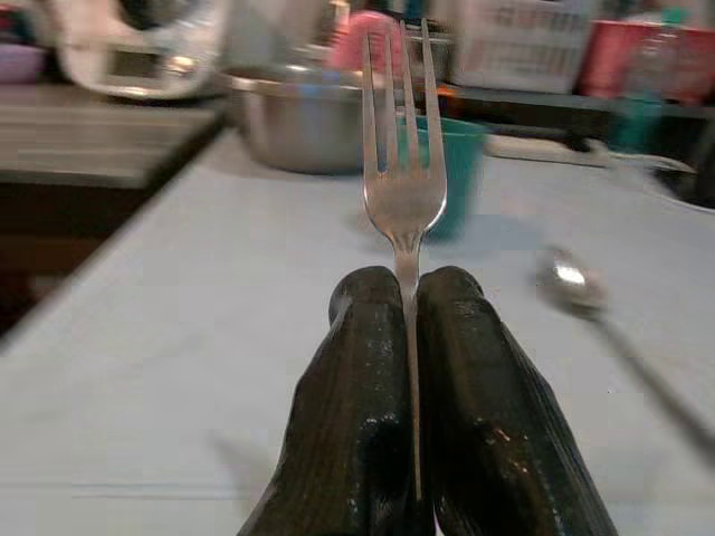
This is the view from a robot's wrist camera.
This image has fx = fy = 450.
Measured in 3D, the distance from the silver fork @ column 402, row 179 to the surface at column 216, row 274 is 215 mm.
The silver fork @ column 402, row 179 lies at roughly 125 mm from the camera.
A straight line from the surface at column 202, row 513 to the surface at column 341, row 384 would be 134 mm long.
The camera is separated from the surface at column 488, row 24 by 802 mm.
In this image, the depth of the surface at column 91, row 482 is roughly 163 mm.
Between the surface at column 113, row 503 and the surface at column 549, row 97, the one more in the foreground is the surface at column 113, row 503.
